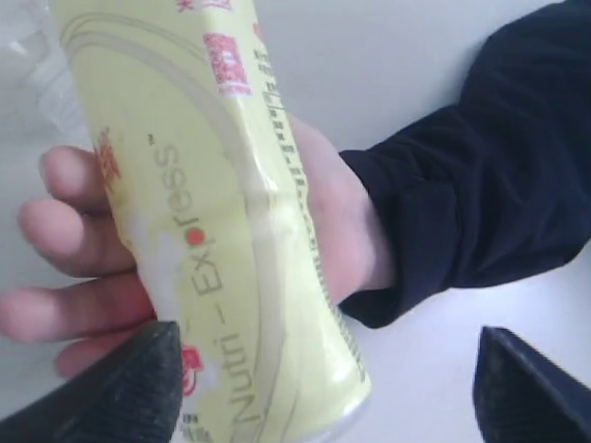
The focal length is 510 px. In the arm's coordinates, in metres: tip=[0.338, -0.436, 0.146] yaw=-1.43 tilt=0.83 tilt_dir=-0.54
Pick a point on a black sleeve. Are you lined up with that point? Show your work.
Black sleeve: at (491, 191)
Going straight down, the gripper lands at: (283, 361)
Gap right in the picture ≈ 0.151 m
Gap up in the picture ≈ 0.088 m
Picture right, in the arm's axes = (cos(yaw), sin(yaw)) = (cos(-1.43), sin(-1.43)) = (0.140, -0.990)
Picture up, in the arm's axes = (-sin(yaw), cos(yaw)) = (0.990, 0.140)
Move = gap right × picture right + gap up × picture up = 0.151 × (0.140, -0.990) + 0.088 × (0.990, 0.140) = (0.108, -0.137) m
Goal = tip + move = (0.338, -0.436) + (0.108, -0.137) = (0.446, -0.573) m
Length of the move = √(0.108² + (-0.137)²) = 0.174 m
Lined up (within 0.02 m)? 0.174 ≥ 0.02, so no
